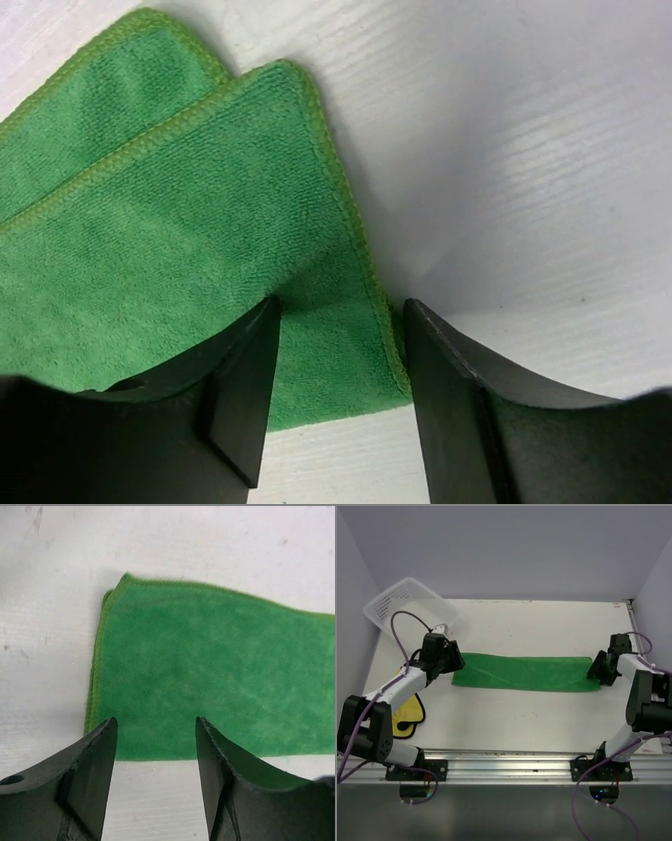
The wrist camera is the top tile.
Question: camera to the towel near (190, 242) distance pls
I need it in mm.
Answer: 151 mm

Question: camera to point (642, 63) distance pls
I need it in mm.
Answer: 100 mm

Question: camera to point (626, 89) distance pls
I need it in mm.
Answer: 104 mm

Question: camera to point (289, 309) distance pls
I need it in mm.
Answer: 156 mm

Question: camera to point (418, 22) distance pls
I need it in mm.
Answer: 105 mm

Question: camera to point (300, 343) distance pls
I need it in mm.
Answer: 163 mm

